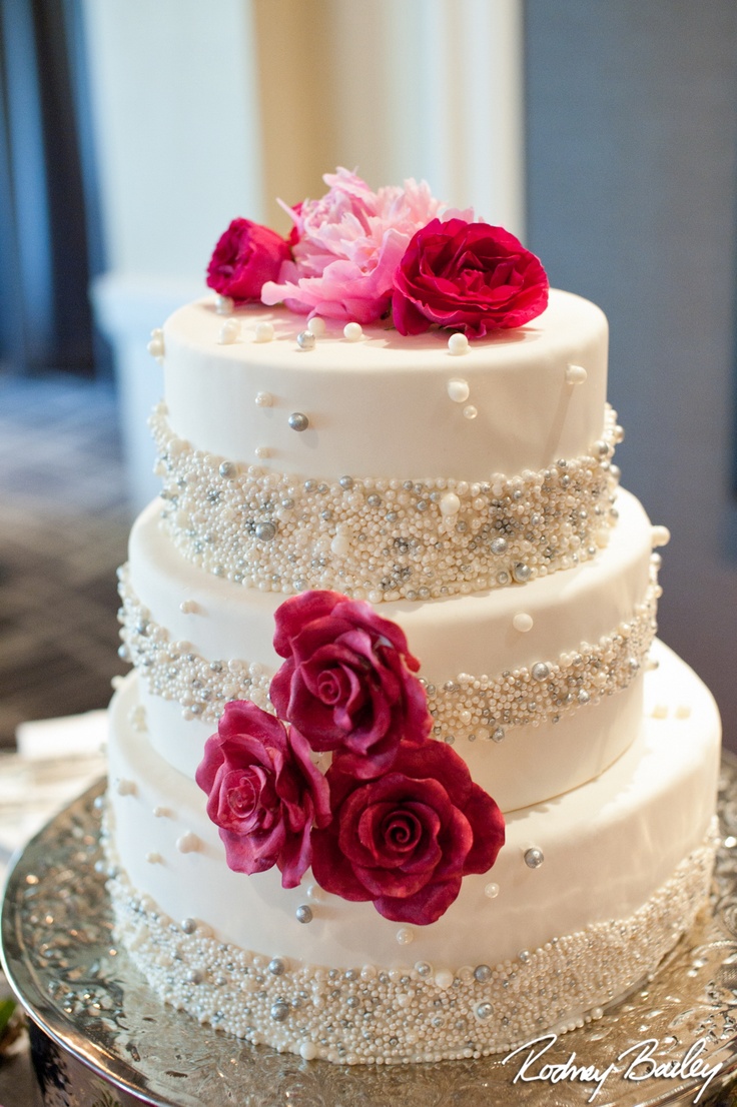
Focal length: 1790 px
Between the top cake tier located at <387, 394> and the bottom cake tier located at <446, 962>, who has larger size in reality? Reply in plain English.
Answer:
The bottom cake tier wins.
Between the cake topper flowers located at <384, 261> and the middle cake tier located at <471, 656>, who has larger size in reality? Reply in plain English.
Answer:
The middle cake tier, I'd say.
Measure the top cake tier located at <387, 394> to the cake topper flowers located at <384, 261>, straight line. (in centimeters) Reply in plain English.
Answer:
My estimate is 8.2 centimetres.
